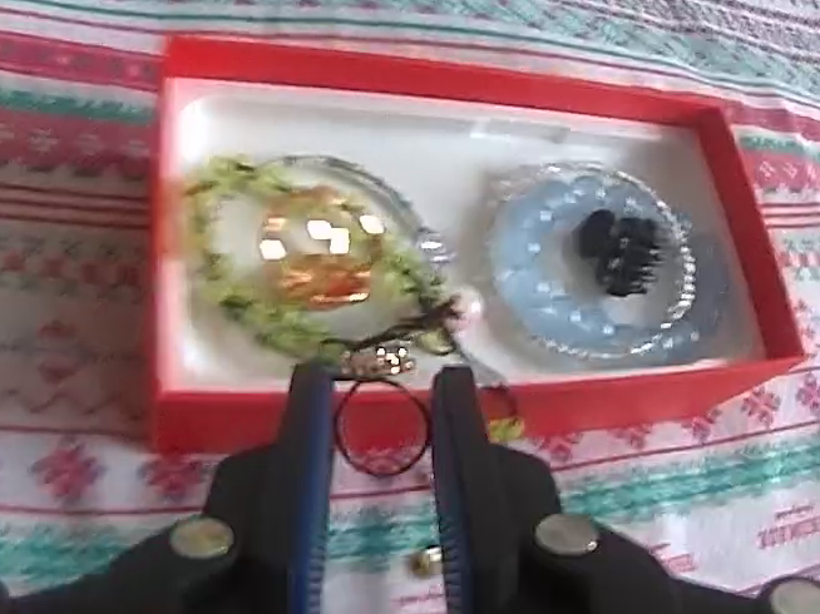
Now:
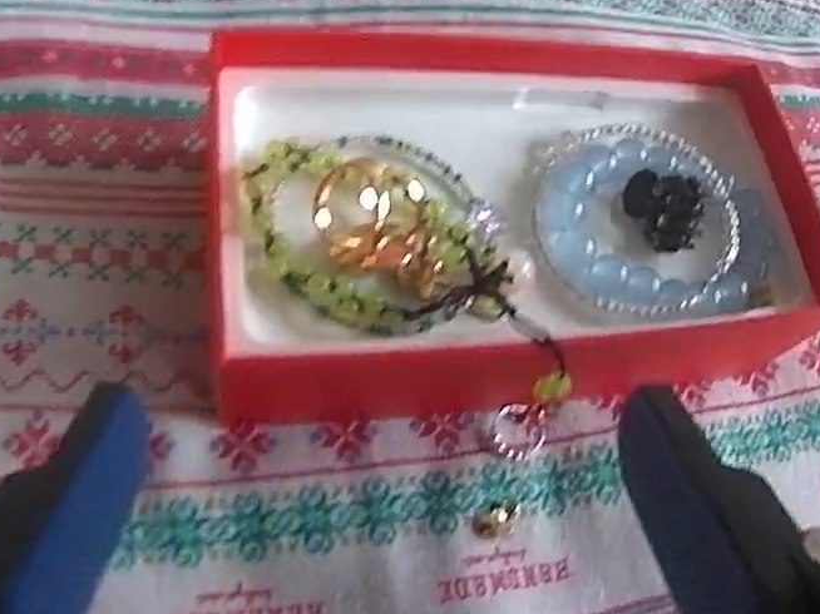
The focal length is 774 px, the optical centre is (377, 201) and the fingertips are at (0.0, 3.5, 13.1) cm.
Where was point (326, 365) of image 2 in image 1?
[264, 395]
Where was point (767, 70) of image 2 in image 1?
[726, 111]
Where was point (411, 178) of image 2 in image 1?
[363, 205]
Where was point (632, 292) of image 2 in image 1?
[583, 336]
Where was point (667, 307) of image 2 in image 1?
[618, 353]
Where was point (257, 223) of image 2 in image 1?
[199, 242]
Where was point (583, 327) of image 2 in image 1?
[532, 370]
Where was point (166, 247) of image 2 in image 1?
[101, 259]
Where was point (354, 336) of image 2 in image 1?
[294, 365]
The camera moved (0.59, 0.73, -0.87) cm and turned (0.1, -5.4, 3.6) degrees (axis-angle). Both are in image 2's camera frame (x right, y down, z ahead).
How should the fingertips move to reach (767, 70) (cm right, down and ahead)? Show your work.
Match in image 1: (726, 111)
Lens distortion: too large to triangulate
Estimated depth ~ 30.0 cm
Right of the camera ~ 16.8 cm
Down from the camera ~ -5.6 cm
Offset = (right, down, depth) - fingertips = (16.8, -5.6, 30.0) - (0.0, 3.5, 13.1) = (16.8, -9.1, 16.9) cm
Would closing now pinch that exact spot? no
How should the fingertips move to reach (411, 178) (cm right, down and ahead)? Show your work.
Match in image 1: (363, 205)
Lens distortion: small
With the camera's turn undone = (363, 205) rotated by (-0.1, 5.4, -3.6) degrees = (436, 205)
Disparity in y = 205 - 178 = 27 px
Pixels from centre = 205 - 201 = 4 px
Depth = (focal length * move down - pixels from centre * move ahead) / disparity = (774 * 0.73 - 4 * (-0.87)) / 27 = (565.02 - (-3.48)) / 27 = 568.5 / 27 = 21.1 cm
Right of the camera = (x - centre x) * depth / focal length = (411 - 377) * 21.1 / 774 = 0.9 cm
Down from the camera = (y - centre y) * depth / focal length = (178 - 201) * 21.1 / 774 = -0.6 cm
Offset = (right, down, depth) - fingertips = (0.9, -0.6, 21.1) - (0.0, 3.5, 13.1) = (0.9, -4.1, 8.0) cm
Would closing now pinch that exact spot? no
